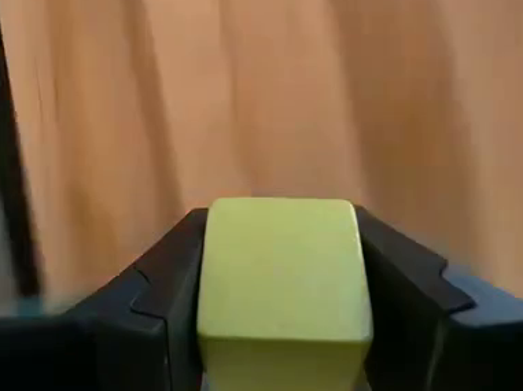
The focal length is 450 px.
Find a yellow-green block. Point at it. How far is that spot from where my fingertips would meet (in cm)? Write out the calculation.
Where the fingertips would meet: pixel (282, 227), depth ≈ 10.9 cm
Yellow-green block: pixel (282, 269), depth ≈ 8.2 cm
Forward = object depth − fingertip depth = 8.2 − 10.9 = -2.7 cm
Right of the fingertips ≈ -0.3 cm
Down from the fingertips ≈ 0.3 cm
Distance = √(forward² + right² + down²) = √((-2.7)² + (-0.3)² + 0.3²) = 2.7 cm
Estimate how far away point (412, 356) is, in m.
0.067
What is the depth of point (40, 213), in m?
0.255
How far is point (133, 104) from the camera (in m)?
0.234
